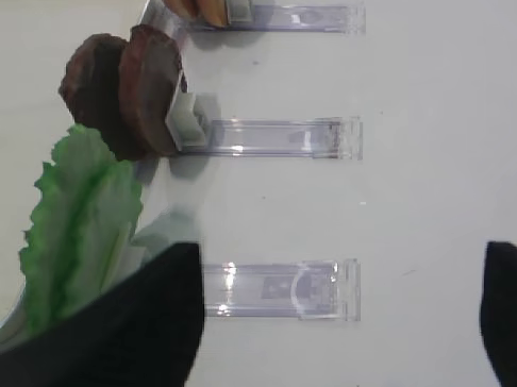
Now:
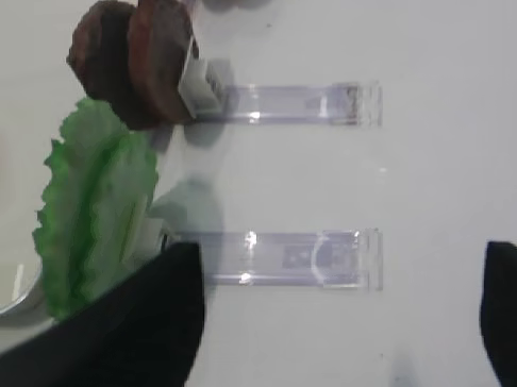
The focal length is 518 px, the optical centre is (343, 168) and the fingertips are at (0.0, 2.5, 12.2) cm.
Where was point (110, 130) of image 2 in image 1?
[99, 157]
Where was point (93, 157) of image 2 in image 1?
[81, 182]
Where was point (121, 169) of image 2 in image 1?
[108, 195]
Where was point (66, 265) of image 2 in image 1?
[49, 286]
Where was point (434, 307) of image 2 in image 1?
[412, 337]
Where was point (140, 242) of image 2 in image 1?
[122, 269]
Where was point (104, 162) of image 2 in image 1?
[92, 186]
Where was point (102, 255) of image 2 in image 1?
[85, 278]
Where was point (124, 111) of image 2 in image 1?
[113, 141]
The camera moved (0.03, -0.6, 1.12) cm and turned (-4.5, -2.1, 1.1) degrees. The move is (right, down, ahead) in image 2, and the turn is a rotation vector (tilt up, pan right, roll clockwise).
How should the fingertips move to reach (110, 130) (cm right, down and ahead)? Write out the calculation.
In image 1: (99, 157)
Lens distortion: small
Without the rotation = (99, 157) rotated by (4.5, 2.1, -1.1) degrees = (120, 121)
Disparity in x = 120 - 110 = 10 px
Pixels from centre = 120 - 343 = -223 px
Depth = (focal length · move right - pixels from centre · move ahead) / disparity = (518 · 0.03 - (-223) · 1.12) / 10 = (15.54 - (-249.76)) / 10 = 265.3 / 10 = 26.5 cm
Right of the camera = (x - centre x) · depth / focal length = (110 - 343) · 26.5 / 518 = -11.9 cm
Down from the camera = (y - centre y) · depth / focal length = (130 - 168) · 26.5 / 518 = -1.9 cm
Offset = (right, down, depth) - fingertips = (-11.9, -1.9, 26.5) - (0.0, 2.5, 12.2) = (-11.9, -4.4, 14.3) cm
Would the fingertips close on that exact spot? no
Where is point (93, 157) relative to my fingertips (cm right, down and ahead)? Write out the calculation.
In image 1: (81, 182)
Lens distortion: small
Without the rotation = (81, 182) rotated by (4.5, 2.1, -1.1) degrees = (104, 146)
Disparity in x = 104 - 93 = 11 px
Pixels from centre = 104 - 343 = -239 px
Depth = (focal length · move right - pixels from centre · move ahead) / disparity = (518 · 0.03 - (-239) · 1.12) / 11 = (15.54 - (-267.68)) / 11 = 283.22 / 11 = 25.7 cm
Right of the camera = (x - centre x) · depth / focal length = (93 - 343) · 25.7 / 518 = -12.4 cm
Down from the camera = (y - centre y) · depth / focal length = (157 - 168) · 25.7 / 518 = -0.5 cm
Offset = (right, down, depth) - fingertips = (-12.4, -0.5, 25.7) - (0.0, 2.5, 12.2) = (-12.4, -3.0, 13.5) cm
Would the fingertips close on that exact spot? no
